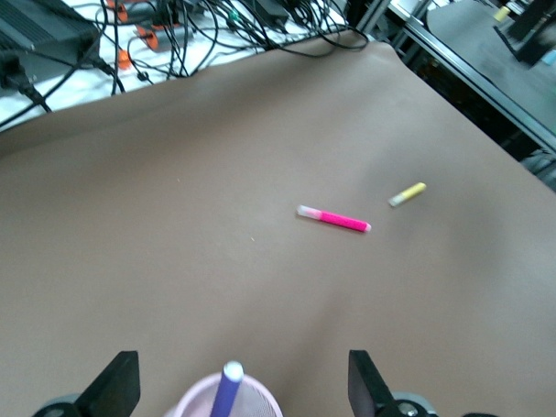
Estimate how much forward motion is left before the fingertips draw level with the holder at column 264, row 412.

Roughly 12.9 cm ahead of the tips.

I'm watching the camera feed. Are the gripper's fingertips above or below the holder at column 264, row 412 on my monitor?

In the picture, the gripper's fingertips are above the holder at column 264, row 412.

